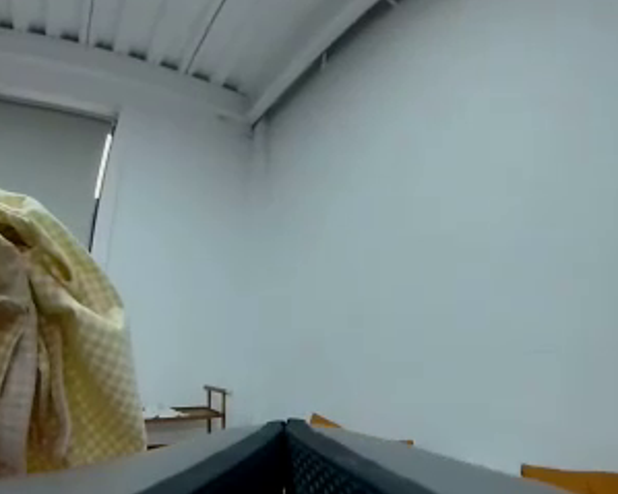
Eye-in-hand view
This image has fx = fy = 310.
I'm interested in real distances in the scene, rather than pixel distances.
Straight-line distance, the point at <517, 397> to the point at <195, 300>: 164.2 cm.
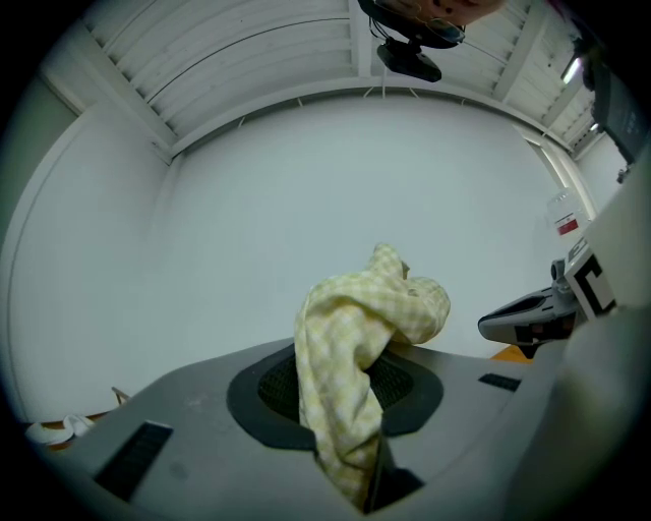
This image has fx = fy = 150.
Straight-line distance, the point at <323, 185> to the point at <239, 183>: 51.1 cm.
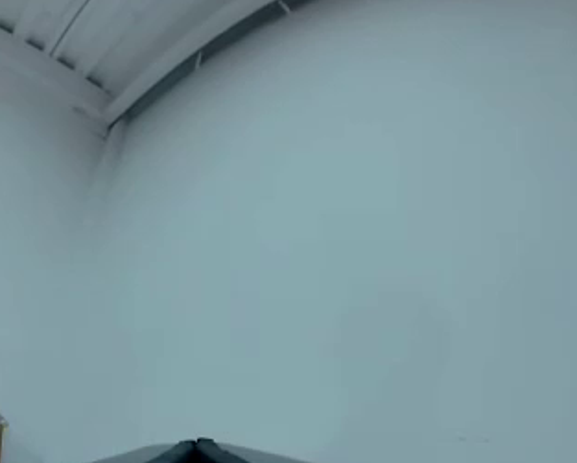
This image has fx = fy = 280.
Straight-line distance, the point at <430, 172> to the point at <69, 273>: 159.6 cm.
